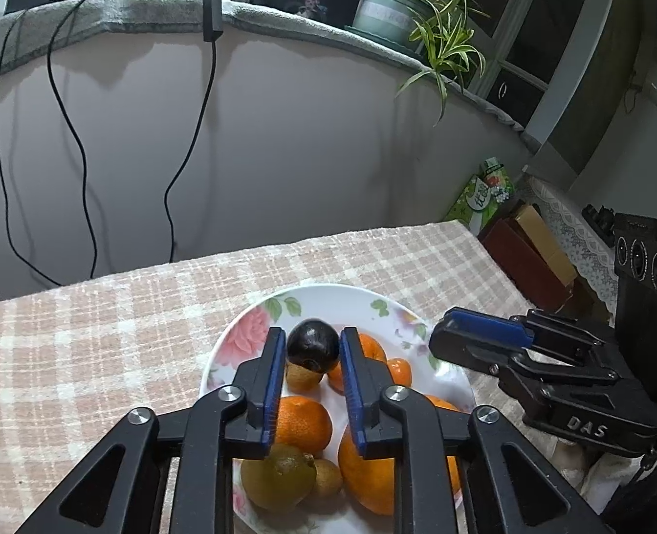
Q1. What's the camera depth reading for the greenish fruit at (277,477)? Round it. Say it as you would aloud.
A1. Four inches

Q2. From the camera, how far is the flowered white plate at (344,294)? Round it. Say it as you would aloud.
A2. Eight inches

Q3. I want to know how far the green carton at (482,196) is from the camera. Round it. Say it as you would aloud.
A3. Twenty-nine inches

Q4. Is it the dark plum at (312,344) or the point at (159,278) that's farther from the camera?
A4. The point at (159,278)

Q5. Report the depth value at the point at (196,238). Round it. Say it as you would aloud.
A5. Seventeen inches

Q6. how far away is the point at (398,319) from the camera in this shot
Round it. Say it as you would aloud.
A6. Nine inches

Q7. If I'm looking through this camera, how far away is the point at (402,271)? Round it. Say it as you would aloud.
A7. Twelve inches

